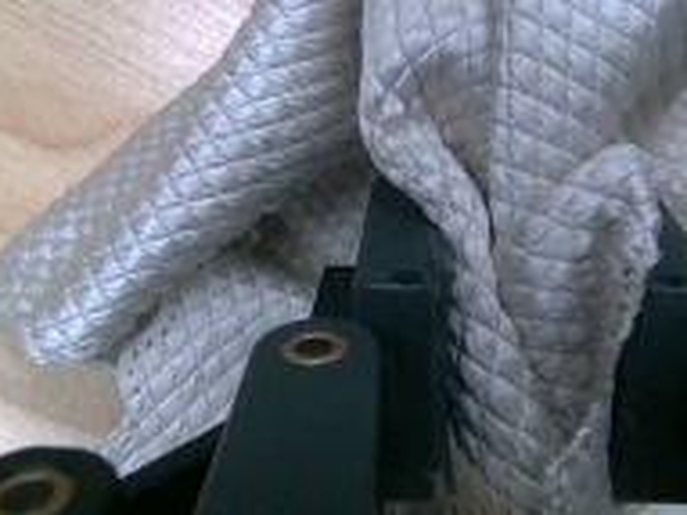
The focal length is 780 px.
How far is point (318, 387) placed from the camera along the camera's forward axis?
6.5 centimetres

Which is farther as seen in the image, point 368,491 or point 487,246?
point 487,246

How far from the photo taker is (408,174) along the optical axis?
0.273ft

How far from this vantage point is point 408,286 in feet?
0.238

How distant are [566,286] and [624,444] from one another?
16mm

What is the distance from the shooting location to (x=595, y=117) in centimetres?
7.8

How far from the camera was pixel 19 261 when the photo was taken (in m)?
0.096

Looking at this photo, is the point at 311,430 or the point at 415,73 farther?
the point at 415,73

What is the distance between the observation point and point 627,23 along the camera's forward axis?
0.077 m

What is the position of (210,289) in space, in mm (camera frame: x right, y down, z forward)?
(-15, 4, 94)

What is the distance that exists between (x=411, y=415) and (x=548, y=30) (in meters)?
0.041

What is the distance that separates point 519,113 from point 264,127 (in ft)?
0.094

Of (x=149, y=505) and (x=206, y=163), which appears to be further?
(x=206, y=163)

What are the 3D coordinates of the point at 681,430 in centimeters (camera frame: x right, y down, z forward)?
(3.3, 1.7, 7.3)

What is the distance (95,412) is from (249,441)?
47 mm

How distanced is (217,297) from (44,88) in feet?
0.181

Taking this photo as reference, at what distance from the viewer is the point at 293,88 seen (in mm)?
88

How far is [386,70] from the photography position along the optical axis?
83 mm

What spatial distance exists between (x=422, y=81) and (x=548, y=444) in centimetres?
4.0

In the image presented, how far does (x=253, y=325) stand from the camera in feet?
0.307

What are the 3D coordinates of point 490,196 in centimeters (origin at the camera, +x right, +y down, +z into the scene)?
(1.5, -0.6, 8.0)
